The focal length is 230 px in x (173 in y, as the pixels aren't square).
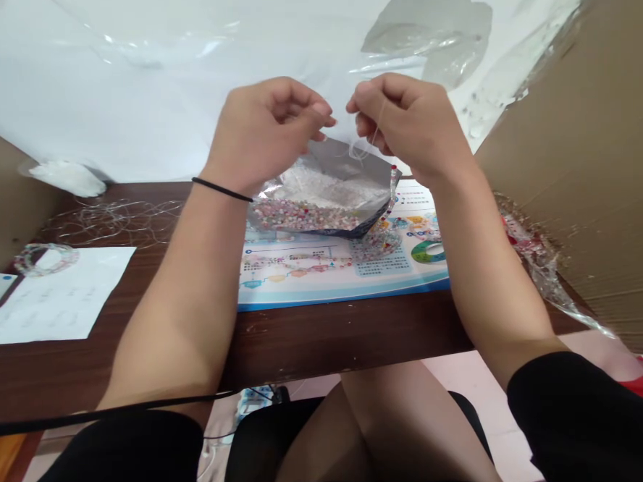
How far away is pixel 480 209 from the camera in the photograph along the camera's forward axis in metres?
0.168

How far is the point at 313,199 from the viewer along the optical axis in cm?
40.1

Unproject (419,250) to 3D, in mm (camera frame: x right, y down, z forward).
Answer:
(148, 19, 334)

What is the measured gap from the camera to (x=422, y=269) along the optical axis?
1.029 feet

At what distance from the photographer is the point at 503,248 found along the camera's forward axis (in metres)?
0.180

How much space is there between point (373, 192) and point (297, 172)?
13.5cm

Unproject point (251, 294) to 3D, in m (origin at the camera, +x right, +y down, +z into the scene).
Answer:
(-0.086, 0.089, 0.303)

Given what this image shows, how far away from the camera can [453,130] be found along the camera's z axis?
0.155 m

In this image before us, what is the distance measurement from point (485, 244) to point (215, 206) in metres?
0.213

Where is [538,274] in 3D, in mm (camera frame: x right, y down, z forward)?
(320, 66, 301)

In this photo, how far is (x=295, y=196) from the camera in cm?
40.6

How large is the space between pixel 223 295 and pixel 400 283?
0.693 ft

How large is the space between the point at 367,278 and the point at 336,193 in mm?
192

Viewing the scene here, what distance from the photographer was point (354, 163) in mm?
352

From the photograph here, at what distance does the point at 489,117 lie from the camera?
33.1cm

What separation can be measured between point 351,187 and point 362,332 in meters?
0.279

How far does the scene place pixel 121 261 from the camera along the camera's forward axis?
320 mm
